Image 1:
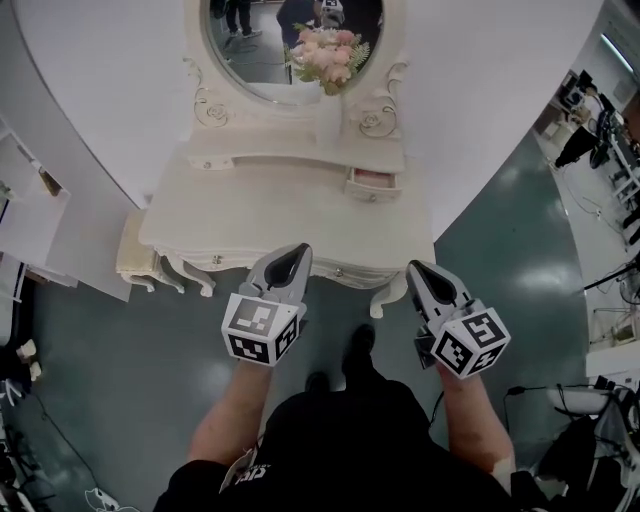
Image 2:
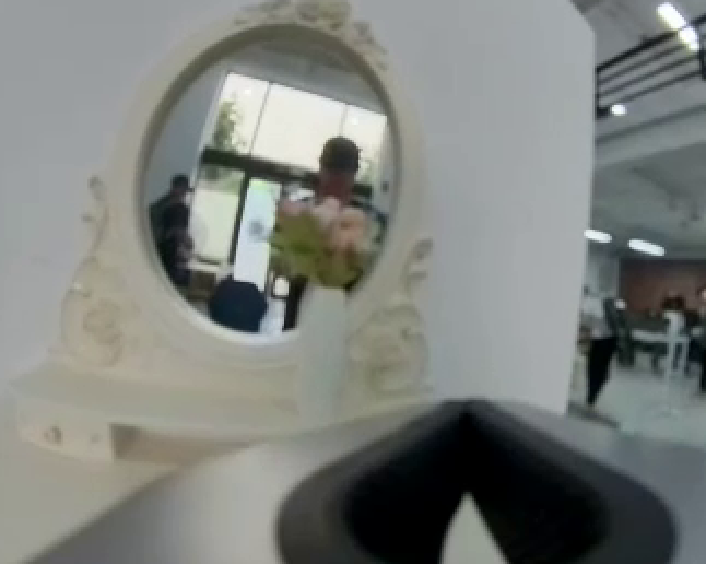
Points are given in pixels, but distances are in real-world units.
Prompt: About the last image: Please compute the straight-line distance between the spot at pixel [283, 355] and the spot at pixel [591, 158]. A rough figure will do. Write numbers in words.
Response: Ninety-five centimetres.

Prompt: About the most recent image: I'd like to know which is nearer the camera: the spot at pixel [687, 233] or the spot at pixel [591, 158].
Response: The spot at pixel [591, 158].

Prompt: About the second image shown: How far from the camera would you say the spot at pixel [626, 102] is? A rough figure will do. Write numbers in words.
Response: Two hundred twenty centimetres.

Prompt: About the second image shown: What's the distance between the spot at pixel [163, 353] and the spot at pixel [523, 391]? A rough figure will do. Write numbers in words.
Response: Seventy-nine centimetres.

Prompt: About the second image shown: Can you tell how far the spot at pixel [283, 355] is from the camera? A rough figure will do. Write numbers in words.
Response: Fifty-nine centimetres.

